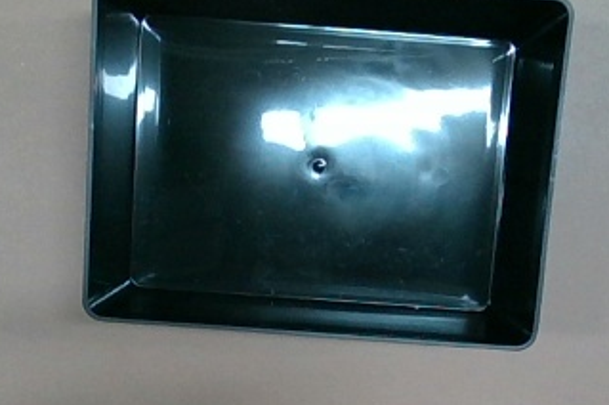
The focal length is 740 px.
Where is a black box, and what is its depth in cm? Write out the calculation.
Location: (115, 151)
Edge pixels: (90, 141), (553, 173)
Span in the image = √((553 - 90)² + (173 - 141)²) = 464 px
Actual span ≈ 33.1 cm
Distance from the camera = focal length · actual span / span in the image = 740 · 33.1 / 464 = 52.8 cm
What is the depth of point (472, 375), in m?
0.62
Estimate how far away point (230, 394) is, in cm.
62.8
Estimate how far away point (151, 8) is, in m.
0.56
